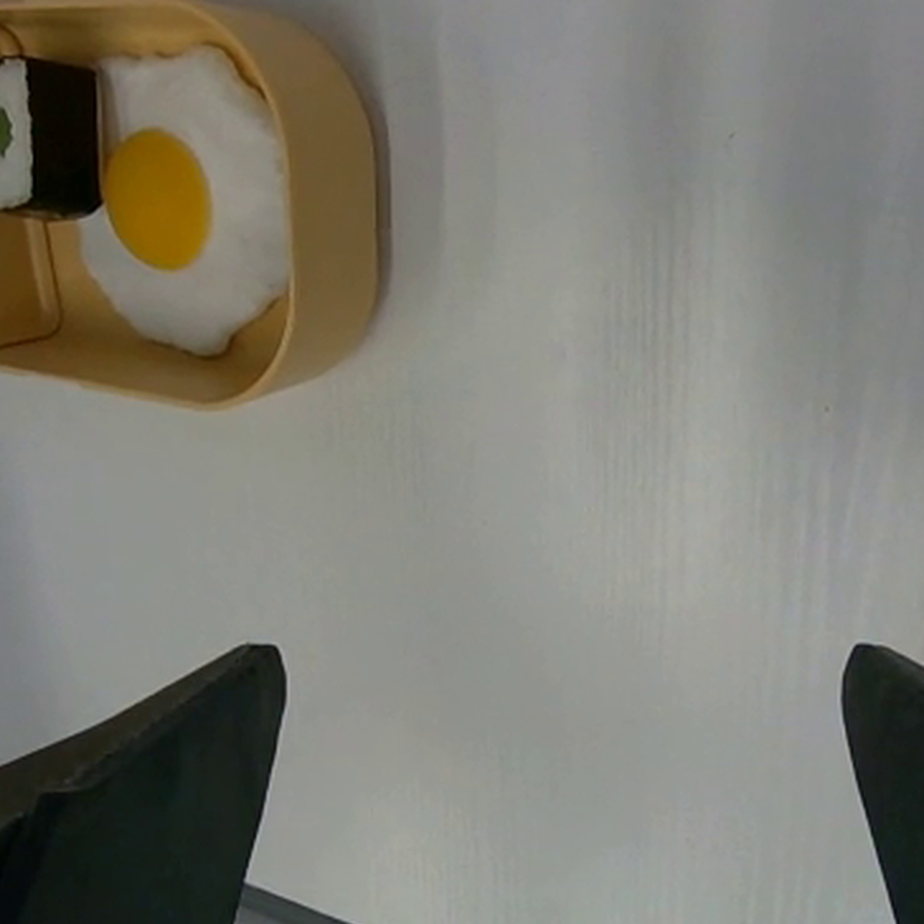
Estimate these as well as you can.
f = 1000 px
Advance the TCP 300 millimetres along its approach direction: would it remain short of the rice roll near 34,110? no
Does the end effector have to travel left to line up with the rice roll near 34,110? yes
